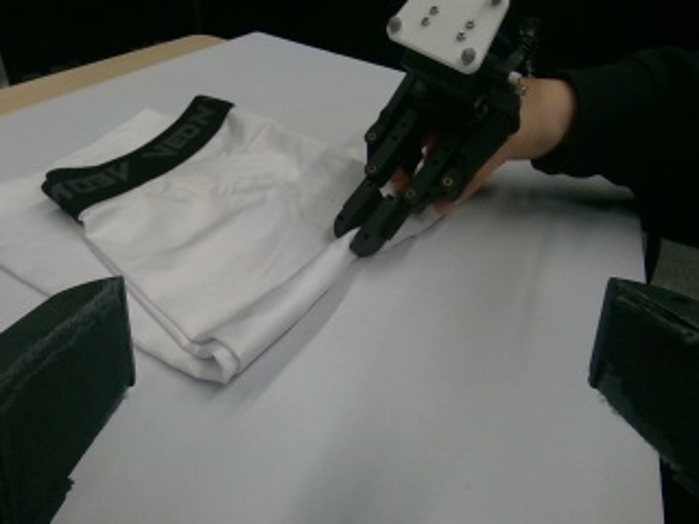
For point (81,346) versus point (306,481), the deeper object is point (306,481).
For point (632,92) versus point (435,167), the deeper object is point (632,92).
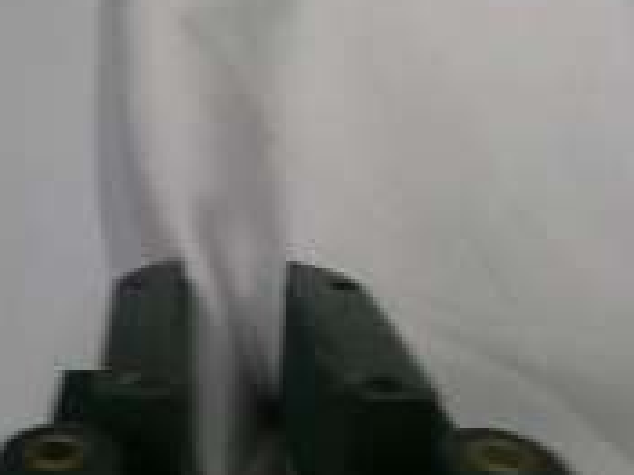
For point (85,444) versus point (610,56), the deeper object is point (610,56).
For point (273,281) versus point (624,154), the deeper object is point (624,154).
